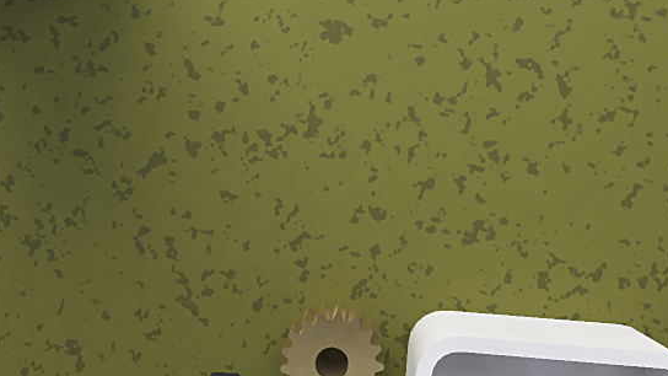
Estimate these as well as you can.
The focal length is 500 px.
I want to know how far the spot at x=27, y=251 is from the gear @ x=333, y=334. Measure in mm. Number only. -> 125
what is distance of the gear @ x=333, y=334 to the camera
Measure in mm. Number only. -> 177
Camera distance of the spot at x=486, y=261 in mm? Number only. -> 187
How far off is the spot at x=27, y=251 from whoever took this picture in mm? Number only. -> 199
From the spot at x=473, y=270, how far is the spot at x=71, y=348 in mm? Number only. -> 159
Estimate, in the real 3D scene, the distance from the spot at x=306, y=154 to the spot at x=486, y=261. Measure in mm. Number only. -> 80
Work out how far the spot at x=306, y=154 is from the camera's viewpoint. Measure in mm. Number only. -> 191
